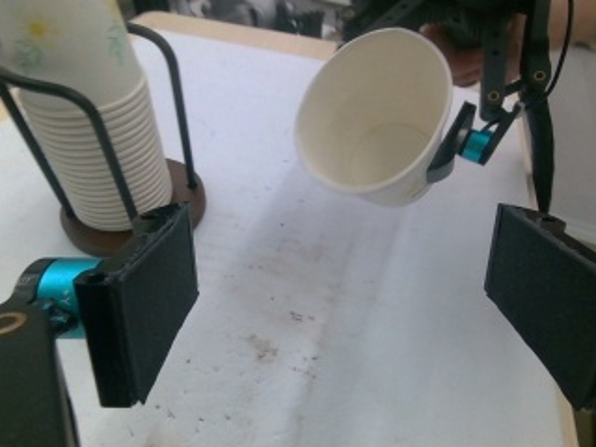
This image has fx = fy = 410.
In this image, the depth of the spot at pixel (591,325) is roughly 7 centimetres.
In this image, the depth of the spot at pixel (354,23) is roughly 23 centimetres.
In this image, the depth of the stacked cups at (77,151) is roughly 24 centimetres.
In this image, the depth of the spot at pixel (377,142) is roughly 22 centimetres.
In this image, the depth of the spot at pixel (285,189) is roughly 35 centimetres.
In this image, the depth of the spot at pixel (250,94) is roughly 46 centimetres.
